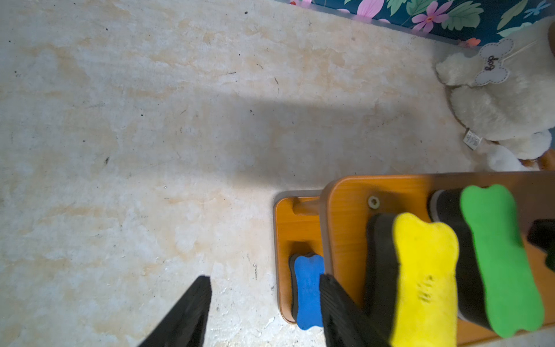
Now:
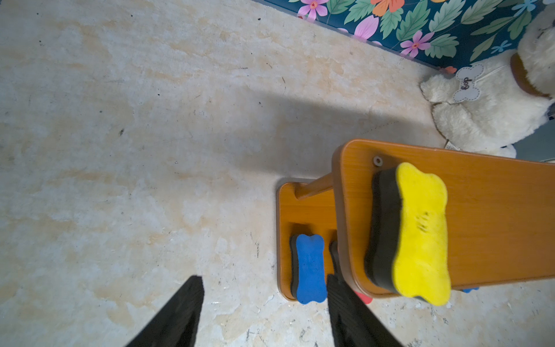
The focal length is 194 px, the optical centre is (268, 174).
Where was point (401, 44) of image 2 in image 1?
[413, 19]
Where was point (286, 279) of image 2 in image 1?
[287, 301]
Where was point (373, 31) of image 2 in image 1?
[379, 8]
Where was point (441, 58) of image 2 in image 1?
[462, 30]
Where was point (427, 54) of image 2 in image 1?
[444, 27]
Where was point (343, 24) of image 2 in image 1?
[344, 4]
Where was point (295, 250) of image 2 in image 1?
[294, 274]
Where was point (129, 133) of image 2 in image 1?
[114, 161]
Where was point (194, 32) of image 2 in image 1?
[174, 38]
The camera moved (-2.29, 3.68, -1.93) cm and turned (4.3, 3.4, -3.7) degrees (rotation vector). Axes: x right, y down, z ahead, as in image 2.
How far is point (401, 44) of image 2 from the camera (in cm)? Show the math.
Same point in image 1: (413, 19)
Lens distortion: small, but non-square pixels can throw off triangulation
Estimated depth ≈ 42.8 cm
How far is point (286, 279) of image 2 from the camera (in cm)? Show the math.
Same point in image 1: (287, 301)
Lens distortion: small, but non-square pixels can throw off triangulation
Estimated depth ≈ 23.4 cm
